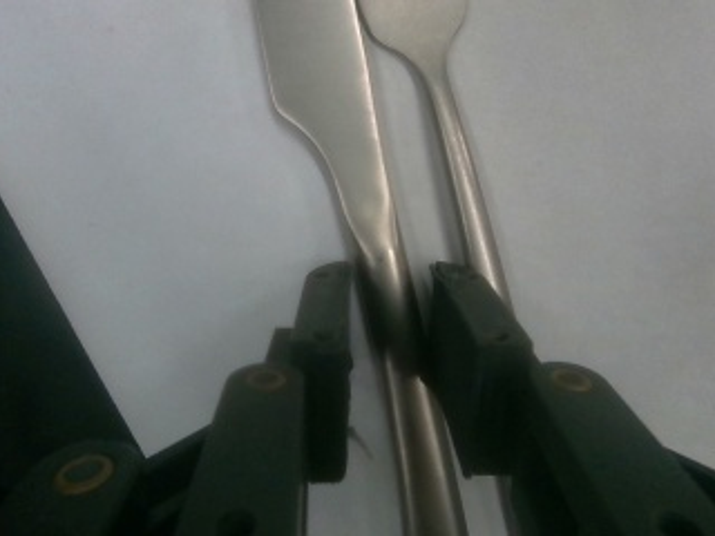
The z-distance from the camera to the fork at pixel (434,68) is 0.106 metres.
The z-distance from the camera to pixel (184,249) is 0.109 metres.
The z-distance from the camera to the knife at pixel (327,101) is 0.107 metres.
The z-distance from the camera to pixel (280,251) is 0.110 metres.
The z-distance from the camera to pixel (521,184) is 0.109 metres.
